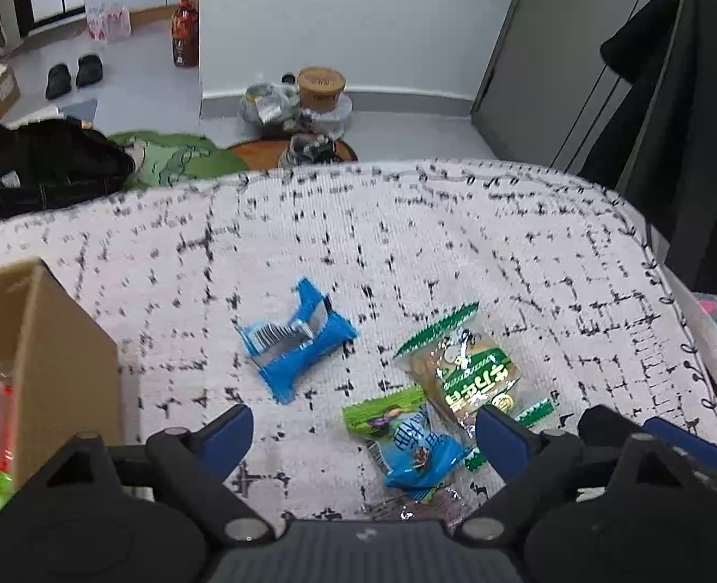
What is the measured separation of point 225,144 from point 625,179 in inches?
39.80

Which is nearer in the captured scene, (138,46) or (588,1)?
(588,1)

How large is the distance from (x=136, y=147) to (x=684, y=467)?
4.162ft

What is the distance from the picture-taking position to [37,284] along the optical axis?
0.124m

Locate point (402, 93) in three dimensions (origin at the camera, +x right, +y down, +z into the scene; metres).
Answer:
(0.143, -0.658, 1.224)

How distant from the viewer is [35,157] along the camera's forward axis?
2.149ft

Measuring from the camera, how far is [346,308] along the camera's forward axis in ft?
0.788

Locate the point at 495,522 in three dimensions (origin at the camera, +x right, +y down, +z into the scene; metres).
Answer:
(0.024, 0.040, 0.059)

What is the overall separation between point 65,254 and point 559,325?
35.8 centimetres

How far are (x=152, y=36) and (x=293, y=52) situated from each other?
1.056 m

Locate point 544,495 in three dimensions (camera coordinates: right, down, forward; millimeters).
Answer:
(37, 40, 66)

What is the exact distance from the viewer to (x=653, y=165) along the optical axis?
1.046 ft

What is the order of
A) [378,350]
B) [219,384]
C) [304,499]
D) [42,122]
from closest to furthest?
[304,499]
[219,384]
[378,350]
[42,122]

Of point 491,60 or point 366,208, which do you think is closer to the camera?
point 366,208

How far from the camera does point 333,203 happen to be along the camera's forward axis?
28.8 centimetres

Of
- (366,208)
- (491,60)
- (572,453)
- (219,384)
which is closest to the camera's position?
(572,453)

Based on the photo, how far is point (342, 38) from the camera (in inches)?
41.14

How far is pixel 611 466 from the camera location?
0.075 meters

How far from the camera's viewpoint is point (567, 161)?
931mm

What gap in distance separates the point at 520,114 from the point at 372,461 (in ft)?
3.925

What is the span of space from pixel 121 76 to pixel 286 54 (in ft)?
2.580

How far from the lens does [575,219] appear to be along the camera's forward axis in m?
0.304

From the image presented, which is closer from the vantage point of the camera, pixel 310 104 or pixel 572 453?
pixel 572 453
